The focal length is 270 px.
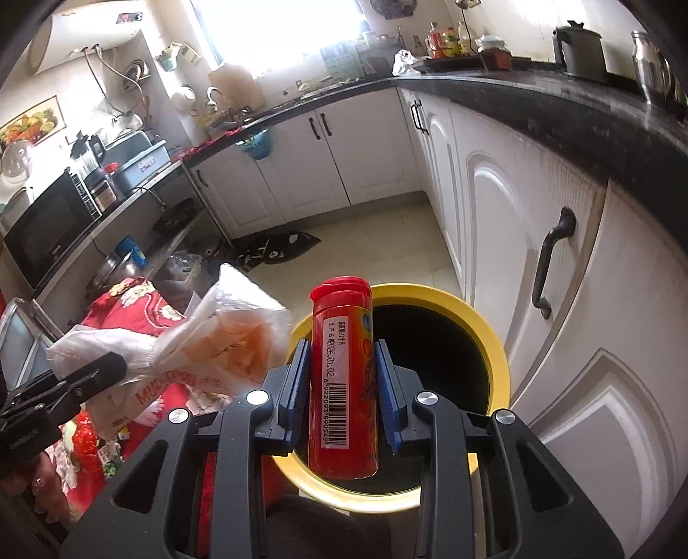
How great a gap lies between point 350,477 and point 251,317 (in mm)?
85

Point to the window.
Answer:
(275, 30)

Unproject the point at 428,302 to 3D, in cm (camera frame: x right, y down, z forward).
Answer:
(10.5, 2.4, 31.0)

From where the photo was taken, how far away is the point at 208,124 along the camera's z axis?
150.5cm

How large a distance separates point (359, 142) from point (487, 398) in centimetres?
127.3

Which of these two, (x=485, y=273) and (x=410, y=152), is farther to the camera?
(x=410, y=152)

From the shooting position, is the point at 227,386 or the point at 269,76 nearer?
the point at 227,386

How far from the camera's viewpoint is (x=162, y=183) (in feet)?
4.458

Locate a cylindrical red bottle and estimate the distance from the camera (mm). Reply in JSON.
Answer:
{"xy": [342, 379], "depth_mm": 101}

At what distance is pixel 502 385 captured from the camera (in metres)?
0.201

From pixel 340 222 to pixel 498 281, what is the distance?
4.081ft

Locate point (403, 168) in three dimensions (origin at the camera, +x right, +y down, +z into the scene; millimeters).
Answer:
(324, -596, 1267)

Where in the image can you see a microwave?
[43,232]

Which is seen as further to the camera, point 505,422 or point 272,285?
point 272,285

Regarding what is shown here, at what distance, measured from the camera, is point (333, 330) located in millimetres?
111

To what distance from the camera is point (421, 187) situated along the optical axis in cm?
134.1

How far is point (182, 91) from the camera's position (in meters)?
1.213

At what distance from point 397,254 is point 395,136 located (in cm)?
59.9

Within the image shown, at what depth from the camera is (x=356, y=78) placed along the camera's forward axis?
128.7 centimetres

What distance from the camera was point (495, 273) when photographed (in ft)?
1.298
